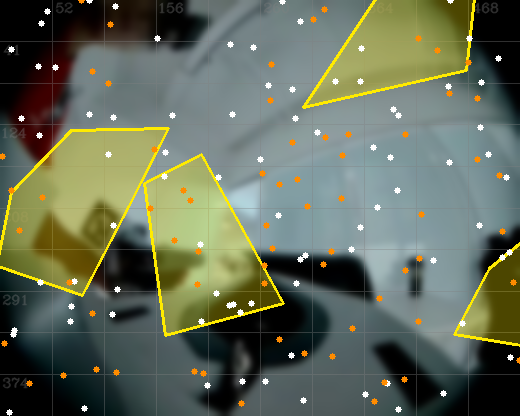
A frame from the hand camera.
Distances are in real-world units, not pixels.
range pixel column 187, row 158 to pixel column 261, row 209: 1.61 m.
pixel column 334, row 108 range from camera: 1.51 m.
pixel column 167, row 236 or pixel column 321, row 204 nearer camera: Pixel column 321, row 204.
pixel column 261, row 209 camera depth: 1.67 m.
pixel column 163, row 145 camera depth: 1.59 m.
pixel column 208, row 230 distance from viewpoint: 2.01 m.
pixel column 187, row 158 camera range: 1.92 m.
